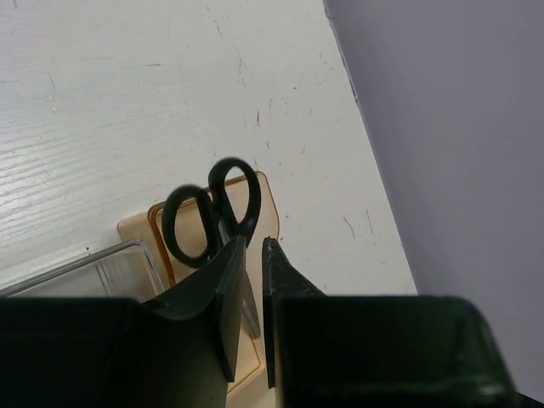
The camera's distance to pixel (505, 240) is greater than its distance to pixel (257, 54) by 98 millimetres.
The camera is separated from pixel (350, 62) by 442 millimetres.
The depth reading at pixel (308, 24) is 362 millimetres.
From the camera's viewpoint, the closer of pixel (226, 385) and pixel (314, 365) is pixel (314, 365).
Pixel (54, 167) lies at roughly 192 millimetres from the camera.
